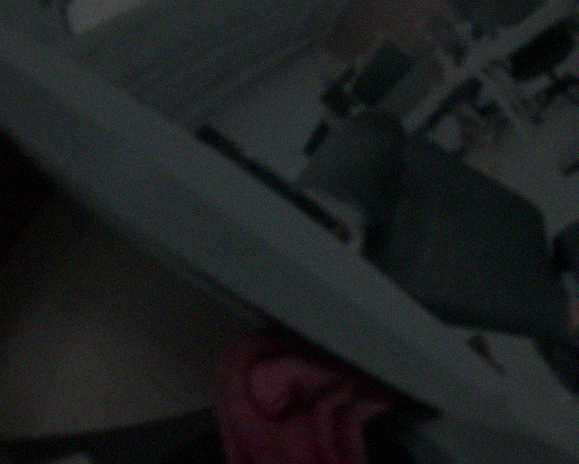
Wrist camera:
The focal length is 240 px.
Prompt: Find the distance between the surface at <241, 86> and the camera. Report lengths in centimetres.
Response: ~368.0 cm

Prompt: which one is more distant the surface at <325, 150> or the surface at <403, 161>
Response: the surface at <403, 161>

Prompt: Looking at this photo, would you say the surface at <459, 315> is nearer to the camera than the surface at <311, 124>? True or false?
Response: true

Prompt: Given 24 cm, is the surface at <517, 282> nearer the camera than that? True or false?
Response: false

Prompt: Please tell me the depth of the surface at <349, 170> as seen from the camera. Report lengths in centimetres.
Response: ~35.9 cm

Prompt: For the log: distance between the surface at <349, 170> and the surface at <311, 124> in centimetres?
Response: ~386.1 cm

